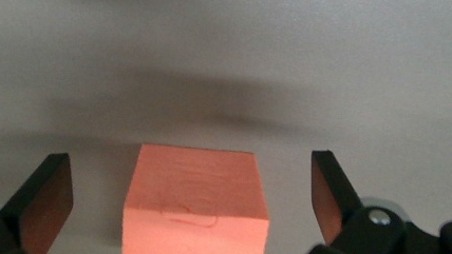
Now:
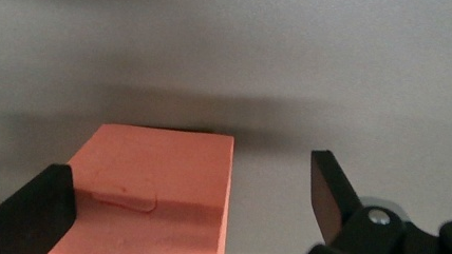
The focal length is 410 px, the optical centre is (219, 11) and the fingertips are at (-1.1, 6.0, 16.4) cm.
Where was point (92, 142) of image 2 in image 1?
[143, 165]
